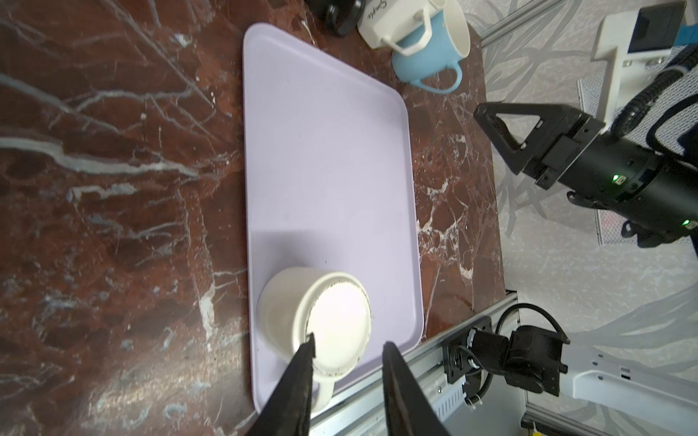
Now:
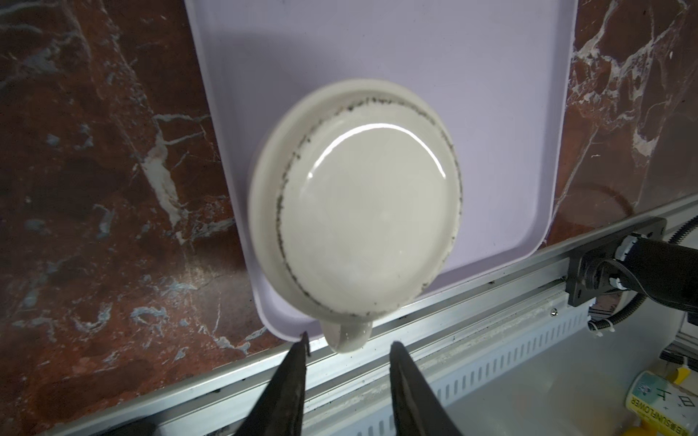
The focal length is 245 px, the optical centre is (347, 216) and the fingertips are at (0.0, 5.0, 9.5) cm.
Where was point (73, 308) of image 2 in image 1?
[126, 408]
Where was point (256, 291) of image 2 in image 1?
[254, 382]
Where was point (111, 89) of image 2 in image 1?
[194, 260]
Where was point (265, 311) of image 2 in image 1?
[257, 397]
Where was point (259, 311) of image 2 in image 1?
[254, 398]
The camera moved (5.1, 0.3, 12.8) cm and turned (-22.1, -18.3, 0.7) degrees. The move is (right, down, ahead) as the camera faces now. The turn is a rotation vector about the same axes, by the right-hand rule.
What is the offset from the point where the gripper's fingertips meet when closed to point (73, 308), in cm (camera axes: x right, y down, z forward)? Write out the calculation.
Match in image 1: (126, 408)
Lens distortion: small
Corrected for the turn = (126, 408) rotated by (22.1, 18.3, -0.7) degrees = (263, 269)
Disparity in x = 263 - 73 = 190 px
Pixels from centre = 263 - 347 = -84 px
Depth = (focal length · move right - pixels from centre · move ahead) / disparity = (245 · 5.1 - (-84) · 12.8) / 190 = (1249.5 - (-1075.2)) / 190 = 2324.7 / 190 = 12.2 cm
Right of the camera ≈ -13.7 cm
Down from the camera ≈ 4.3 cm
Offset = (right, down, depth) - fingertips = (-13.7, 4.3, 12.2) - (0.0, 5.0, 9.5) = (-13.7, -0.7, 2.7) cm
Would closing now pinch that exact spot? no
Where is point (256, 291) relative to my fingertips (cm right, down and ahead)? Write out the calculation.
Match in image 1: (254, 382)
Lens distortion: small
Corrected for the turn = (254, 382) rotated by (22.1, 18.3, -0.7) degrees = (345, 263)
Disparity in x = 345 - 256 = 89 px
Pixels from centre = 345 - 347 = -2 px
Depth = (focal length · move right - pixels from centre · move ahead) / disparity = (245 · 5.1 - (-2) · 12.8) / 89 = (1249.5 - (-25.6)) / 89 = 1275.1 / 89 = 14.3 cm
Right of the camera ≈ -5.4 cm
Down from the camera ≈ 4.1 cm
Offset = (right, down, depth) - fingertips = (-5.4, 4.1, 14.3) - (0.0, 5.0, 9.5) = (-5.4, -0.9, 4.8) cm
Would closing now pinch that exact spot? no
